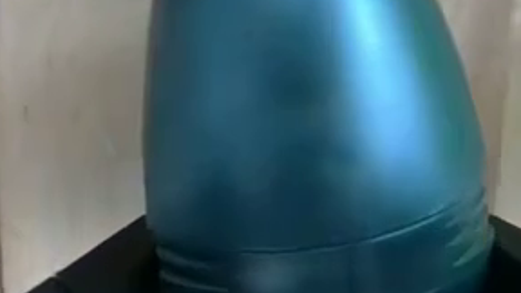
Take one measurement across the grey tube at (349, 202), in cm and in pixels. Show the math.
True size ≈ 4.5 cm
Endpoints: (149, 225), (485, 188)
Size in the image = sqrt((485 - 149)^2 + (225 - 188)^2) = 338 px
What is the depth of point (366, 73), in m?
0.069
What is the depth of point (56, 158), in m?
0.105
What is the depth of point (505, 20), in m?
0.098
